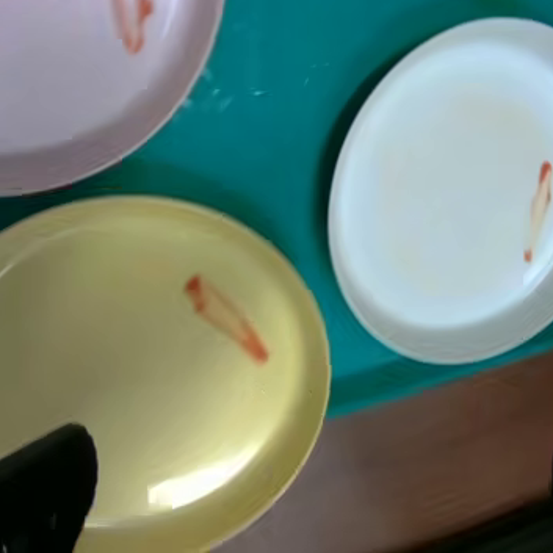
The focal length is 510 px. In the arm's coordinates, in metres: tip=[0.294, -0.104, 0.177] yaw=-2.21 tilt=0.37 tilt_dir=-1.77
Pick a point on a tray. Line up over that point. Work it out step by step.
Tray: at (274, 163)
Spot straight below the gripper: (208, 237)
Offset right in the picture ≈ 0.037 m
Offset up in the picture ≈ 0.035 m
Picture right, in the arm's axes = (cos(yaw), sin(yaw)) = (cos(-2.21), sin(-2.21)) = (-0.597, -0.803)
Picture up, in the arm's axes = (-sin(yaw), cos(yaw)) = (0.803, -0.597)
Move = offset right × picture right + offset up × picture up = 0.037 × (-0.597, -0.803) + 0.035 × (0.803, -0.597) = (0.006, -0.051) m
New position = tip + move = (0.294, -0.104) + (0.006, -0.051) = (0.300, -0.155) m
Length of the move = √(0.006² + (-0.051)²) = 0.051 m
Lined up before the move (within 0.02 m)? 0.051 ≥ 0.02, so no
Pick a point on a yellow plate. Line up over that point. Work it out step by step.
Yellow plate: at (112, 365)
Spot straight below the gripper: (208, 237)
Offset right in the picture ≈ -0.052 m
Offset up in the picture ≈ -0.064 m
Picture right, in the arm's axes = (cos(yaw), sin(yaw)) = (cos(-2.21), sin(-2.21)) = (-0.597, -0.803)
Picture up, in the arm's axes = (-sin(yaw), cos(yaw)) = (0.803, -0.597)
Move = offset right × picture right + offset up × picture up = -0.052 × (-0.597, -0.803) + (-0.064) × (0.803, -0.597) = (-0.020, 0.080) m
New position = tip + move = (0.294, -0.104) + (-0.020, 0.080) = (0.274, -0.024) m
Length of the move = √((-0.020)² + 0.080²) = 0.082 m
Lined up before the move (within 0.02 m)? 0.082 ≥ 0.02, so no
